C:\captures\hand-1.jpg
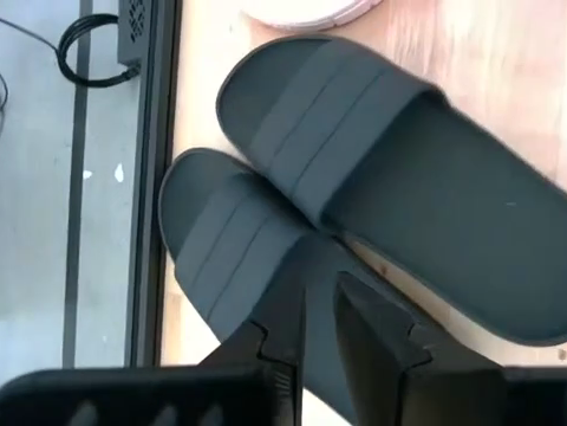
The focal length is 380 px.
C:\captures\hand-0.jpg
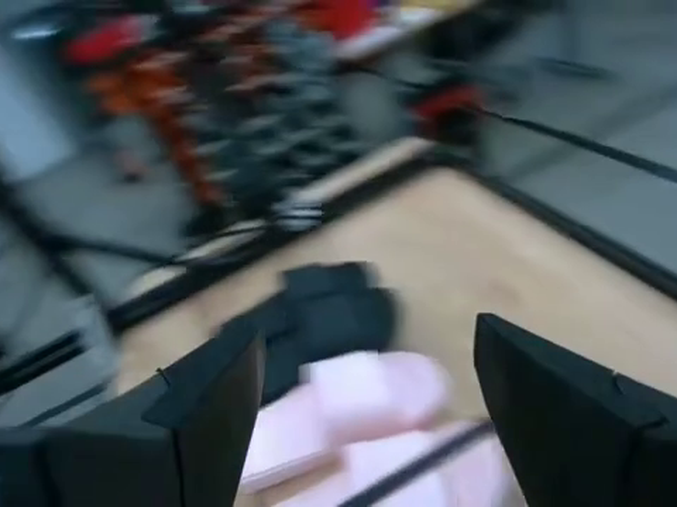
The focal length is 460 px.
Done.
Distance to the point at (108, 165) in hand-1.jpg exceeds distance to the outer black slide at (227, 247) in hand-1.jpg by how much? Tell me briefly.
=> Something like 1227 mm.
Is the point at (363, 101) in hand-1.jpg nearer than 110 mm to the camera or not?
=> Nope
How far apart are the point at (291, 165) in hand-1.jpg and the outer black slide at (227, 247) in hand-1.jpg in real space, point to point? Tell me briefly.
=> It comes to 58 mm.
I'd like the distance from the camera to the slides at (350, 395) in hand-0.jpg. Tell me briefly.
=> 431 mm or so.
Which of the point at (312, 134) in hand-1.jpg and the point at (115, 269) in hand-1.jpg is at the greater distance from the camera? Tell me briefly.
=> The point at (115, 269) in hand-1.jpg is further away.
